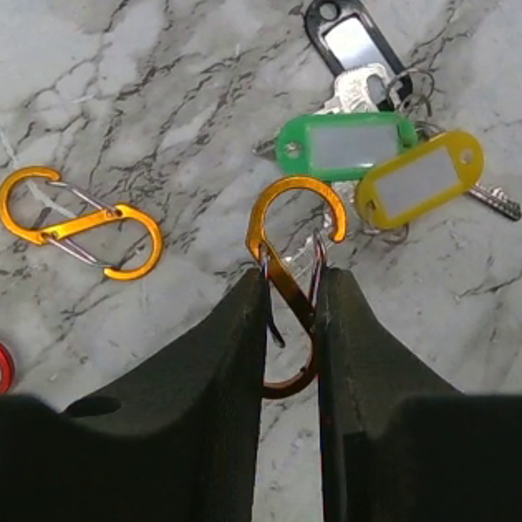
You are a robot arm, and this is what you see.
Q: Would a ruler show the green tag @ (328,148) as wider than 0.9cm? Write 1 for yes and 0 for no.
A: 1
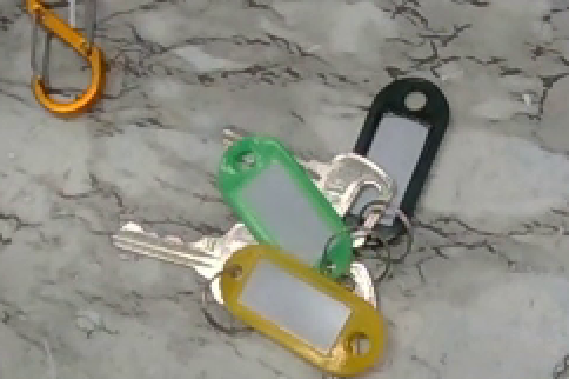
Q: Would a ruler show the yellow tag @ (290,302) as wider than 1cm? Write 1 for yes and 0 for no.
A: 1
